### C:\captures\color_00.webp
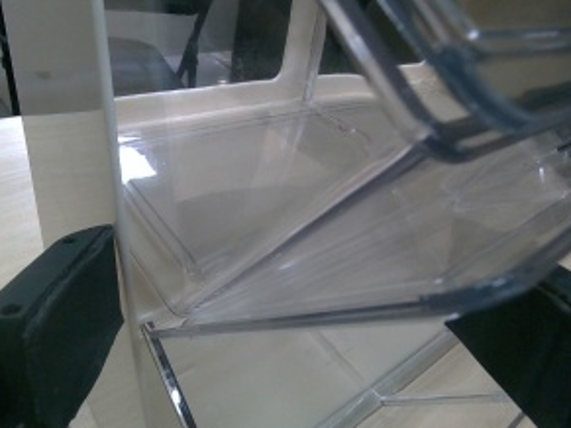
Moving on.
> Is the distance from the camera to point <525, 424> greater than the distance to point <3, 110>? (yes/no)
no
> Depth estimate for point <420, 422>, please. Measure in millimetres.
244 mm
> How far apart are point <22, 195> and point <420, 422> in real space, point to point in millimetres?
311 mm
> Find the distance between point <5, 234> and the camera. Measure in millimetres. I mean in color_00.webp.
271 mm
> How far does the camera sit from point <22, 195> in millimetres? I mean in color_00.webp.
305 mm
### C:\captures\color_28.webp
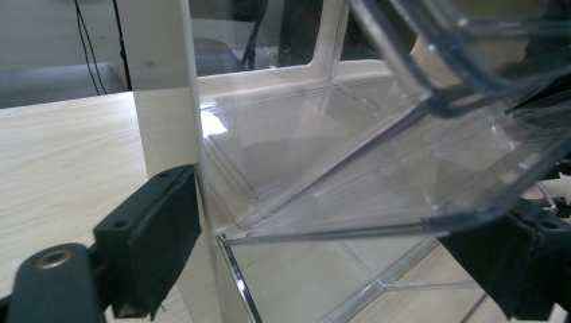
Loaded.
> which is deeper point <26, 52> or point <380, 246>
point <26, 52>
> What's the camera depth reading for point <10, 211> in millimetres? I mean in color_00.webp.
289 mm
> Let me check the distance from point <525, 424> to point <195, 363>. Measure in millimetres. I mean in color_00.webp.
195 mm
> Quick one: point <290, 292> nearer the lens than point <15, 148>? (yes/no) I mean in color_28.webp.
yes
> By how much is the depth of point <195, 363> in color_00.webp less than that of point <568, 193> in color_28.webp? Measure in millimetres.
132 mm
